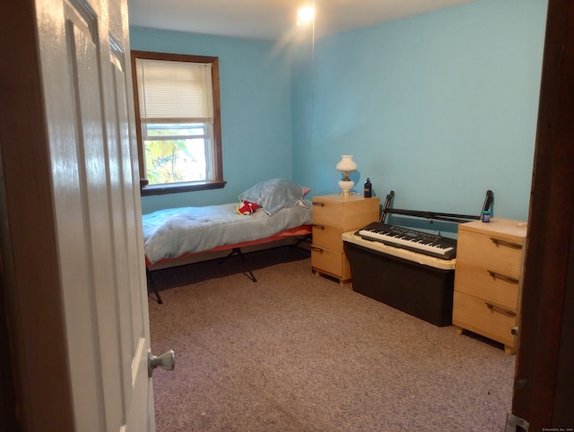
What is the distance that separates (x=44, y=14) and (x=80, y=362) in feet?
1.17

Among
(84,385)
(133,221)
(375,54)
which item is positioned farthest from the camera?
(375,54)

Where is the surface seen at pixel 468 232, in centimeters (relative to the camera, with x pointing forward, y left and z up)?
(285, -122, -11)

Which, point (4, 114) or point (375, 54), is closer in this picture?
point (4, 114)

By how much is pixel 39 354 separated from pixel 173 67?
14.4 feet

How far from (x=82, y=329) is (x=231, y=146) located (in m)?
4.42

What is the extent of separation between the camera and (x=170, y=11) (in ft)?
11.6

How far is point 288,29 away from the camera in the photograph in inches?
168

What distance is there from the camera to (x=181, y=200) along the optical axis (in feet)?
15.0

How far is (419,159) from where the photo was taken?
3.79m

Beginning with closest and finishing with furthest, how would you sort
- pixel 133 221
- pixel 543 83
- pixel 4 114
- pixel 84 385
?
pixel 4 114, pixel 84 385, pixel 543 83, pixel 133 221

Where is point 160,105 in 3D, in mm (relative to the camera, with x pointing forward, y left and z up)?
(4332, 1289, 1133)

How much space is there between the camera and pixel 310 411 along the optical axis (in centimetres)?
216

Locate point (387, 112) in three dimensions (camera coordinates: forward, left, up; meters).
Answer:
(3.99, -0.95, 0.98)

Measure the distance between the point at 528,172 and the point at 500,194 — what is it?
26cm

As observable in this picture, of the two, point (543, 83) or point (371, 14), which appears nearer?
point (543, 83)

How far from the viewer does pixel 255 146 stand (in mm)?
4969

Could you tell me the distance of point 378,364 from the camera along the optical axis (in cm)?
259

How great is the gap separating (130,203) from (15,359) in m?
0.56

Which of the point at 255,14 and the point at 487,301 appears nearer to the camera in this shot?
the point at 487,301

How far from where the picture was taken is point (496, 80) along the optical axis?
10.3 feet

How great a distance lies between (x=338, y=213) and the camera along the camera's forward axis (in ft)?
12.6

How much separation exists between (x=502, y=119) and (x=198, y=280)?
9.71ft
